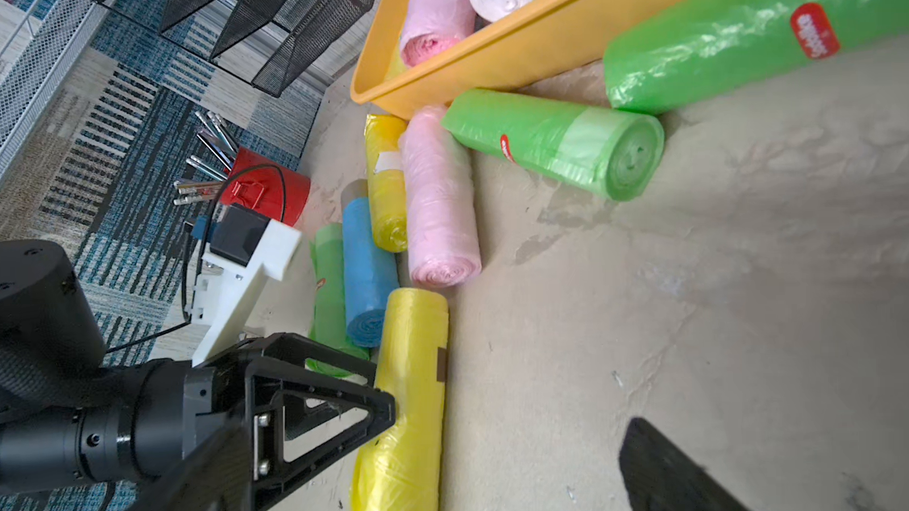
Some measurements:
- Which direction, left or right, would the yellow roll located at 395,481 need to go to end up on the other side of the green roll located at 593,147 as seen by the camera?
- right
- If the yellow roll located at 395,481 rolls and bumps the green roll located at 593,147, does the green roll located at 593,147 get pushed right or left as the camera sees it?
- right
